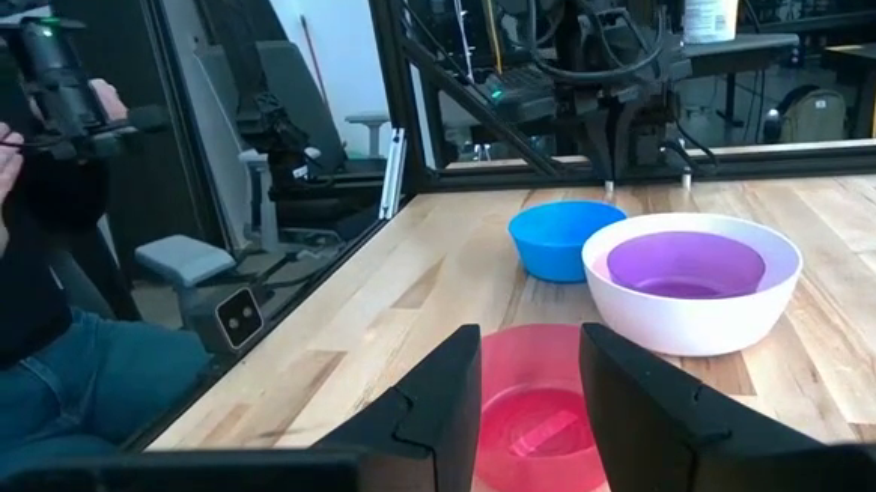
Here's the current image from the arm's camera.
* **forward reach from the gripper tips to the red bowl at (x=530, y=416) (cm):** 17
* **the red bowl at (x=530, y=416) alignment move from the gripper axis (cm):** right by 2 / down by 15
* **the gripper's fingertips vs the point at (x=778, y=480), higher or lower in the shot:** higher
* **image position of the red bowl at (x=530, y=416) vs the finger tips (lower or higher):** lower
